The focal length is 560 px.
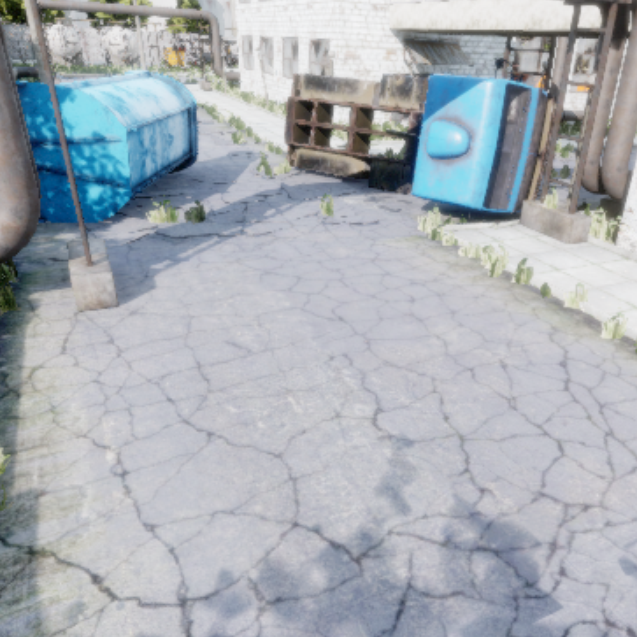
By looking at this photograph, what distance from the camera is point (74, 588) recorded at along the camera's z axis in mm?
4549

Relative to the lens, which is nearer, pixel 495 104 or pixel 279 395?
pixel 279 395

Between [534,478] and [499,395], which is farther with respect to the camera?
[499,395]

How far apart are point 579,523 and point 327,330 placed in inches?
183

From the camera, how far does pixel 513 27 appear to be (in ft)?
64.6

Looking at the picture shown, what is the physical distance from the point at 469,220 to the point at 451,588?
35.3 feet

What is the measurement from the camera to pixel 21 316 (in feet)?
29.8

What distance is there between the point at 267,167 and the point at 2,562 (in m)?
15.0

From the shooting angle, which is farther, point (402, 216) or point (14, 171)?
point (402, 216)

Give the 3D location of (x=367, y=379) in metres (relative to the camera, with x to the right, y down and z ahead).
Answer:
(0.68, 0.82, 7.26)

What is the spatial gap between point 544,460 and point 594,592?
5.42ft

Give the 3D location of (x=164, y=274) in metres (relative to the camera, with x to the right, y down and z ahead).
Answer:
(-2.70, -0.75, 10.66)

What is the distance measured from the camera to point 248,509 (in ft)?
17.2

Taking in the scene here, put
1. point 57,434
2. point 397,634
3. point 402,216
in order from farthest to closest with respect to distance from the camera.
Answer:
point 402,216, point 57,434, point 397,634

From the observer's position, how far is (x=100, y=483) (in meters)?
5.64

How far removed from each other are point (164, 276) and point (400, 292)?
14.0ft

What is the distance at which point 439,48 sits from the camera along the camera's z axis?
93.2 feet

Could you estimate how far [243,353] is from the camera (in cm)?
795

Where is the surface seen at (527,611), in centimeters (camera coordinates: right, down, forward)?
(164, 230, 409)

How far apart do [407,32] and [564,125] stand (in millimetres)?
10186

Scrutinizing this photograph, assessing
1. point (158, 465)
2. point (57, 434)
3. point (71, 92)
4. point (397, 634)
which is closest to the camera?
point (397, 634)

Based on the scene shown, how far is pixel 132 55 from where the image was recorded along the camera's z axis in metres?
68.0

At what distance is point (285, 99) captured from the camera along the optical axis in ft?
116
